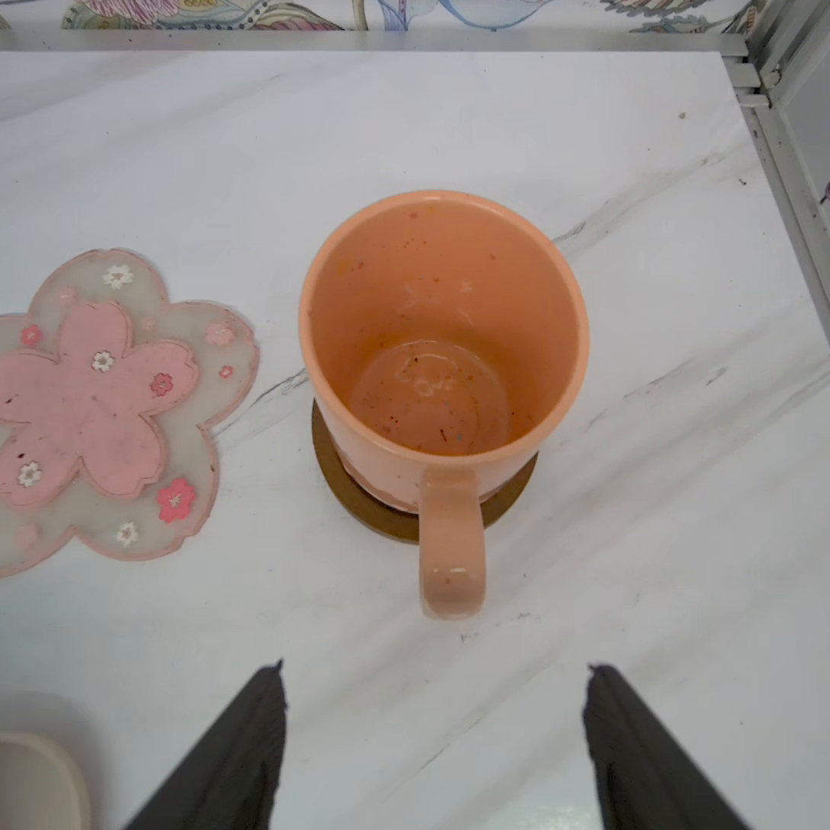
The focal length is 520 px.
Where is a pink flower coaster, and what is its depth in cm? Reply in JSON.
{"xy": [71, 398], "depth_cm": 24.4}
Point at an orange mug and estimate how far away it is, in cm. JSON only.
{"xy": [444, 325], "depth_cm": 23.4}
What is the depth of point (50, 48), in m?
0.340
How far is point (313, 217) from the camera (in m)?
0.290
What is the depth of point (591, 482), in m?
0.249
